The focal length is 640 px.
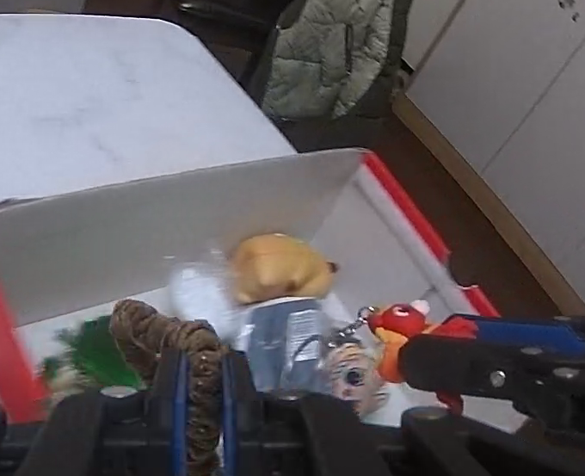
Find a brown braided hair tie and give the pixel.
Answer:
[171,343]

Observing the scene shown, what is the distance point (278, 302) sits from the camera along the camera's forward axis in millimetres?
397

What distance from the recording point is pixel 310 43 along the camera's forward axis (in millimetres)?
1395

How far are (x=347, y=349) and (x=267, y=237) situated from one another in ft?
0.325

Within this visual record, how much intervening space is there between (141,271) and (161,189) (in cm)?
7.4

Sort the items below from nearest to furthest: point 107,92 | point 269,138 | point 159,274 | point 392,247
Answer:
point 159,274 < point 392,247 < point 107,92 < point 269,138

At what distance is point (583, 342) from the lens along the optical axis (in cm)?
21.7

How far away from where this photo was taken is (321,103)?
150.7 cm

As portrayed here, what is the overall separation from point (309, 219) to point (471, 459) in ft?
1.296

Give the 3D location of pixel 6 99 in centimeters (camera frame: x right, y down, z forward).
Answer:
(-22.8, -11.1, 47.1)

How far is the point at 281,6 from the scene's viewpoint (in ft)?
4.954

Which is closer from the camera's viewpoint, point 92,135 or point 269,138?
point 92,135

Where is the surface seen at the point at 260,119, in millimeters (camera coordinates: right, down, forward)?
(-30, -112, 603)

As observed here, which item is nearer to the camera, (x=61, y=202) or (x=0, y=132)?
(x=61, y=202)

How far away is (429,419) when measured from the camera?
98mm

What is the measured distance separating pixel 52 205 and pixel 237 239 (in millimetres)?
162

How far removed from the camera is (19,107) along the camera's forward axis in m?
0.473

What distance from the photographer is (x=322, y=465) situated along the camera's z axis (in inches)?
3.22
